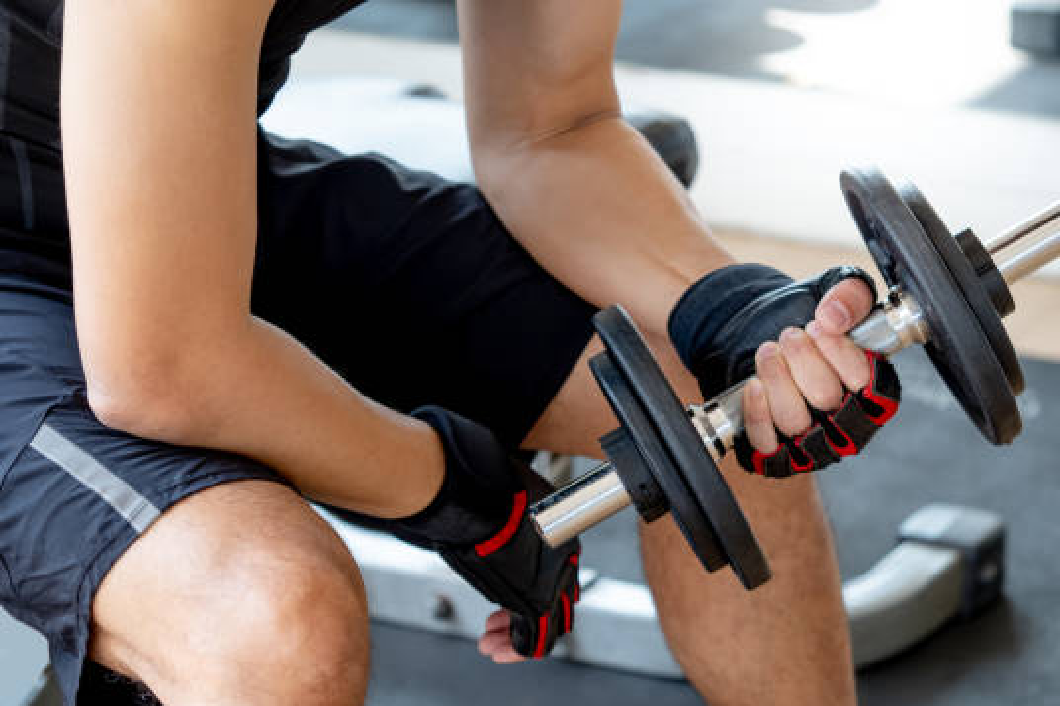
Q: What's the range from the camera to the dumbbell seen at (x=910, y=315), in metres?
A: Close to 1.501 m.
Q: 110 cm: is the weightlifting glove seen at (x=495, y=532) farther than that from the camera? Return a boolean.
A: True
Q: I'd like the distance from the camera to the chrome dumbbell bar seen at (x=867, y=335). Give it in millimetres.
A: Looks like 1526 mm.
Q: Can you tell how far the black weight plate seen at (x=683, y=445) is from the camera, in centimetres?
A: That's 142.9 cm.
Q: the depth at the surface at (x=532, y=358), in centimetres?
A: Looks like 178.2 cm.
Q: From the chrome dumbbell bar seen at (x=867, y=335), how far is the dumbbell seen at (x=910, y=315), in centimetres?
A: roughly 3.5 cm
